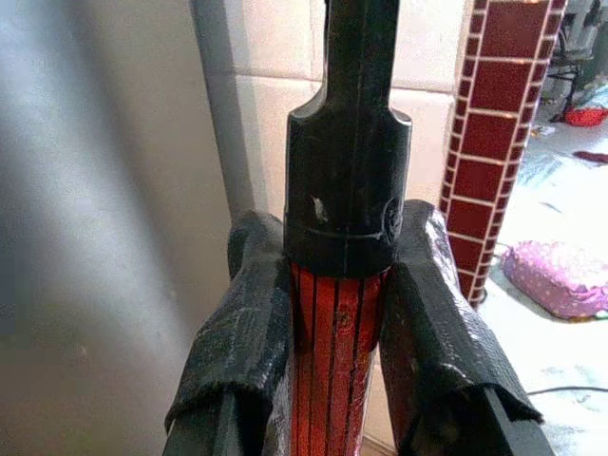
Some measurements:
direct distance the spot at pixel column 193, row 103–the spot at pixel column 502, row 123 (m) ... 0.34
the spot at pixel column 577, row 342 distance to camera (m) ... 1.00
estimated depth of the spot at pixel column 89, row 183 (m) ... 0.36
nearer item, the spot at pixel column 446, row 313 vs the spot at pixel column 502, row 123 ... spot at pixel column 446, row 313
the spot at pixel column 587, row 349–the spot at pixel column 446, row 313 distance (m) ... 1.19
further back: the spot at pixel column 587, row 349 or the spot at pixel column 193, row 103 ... spot at pixel column 587, row 349
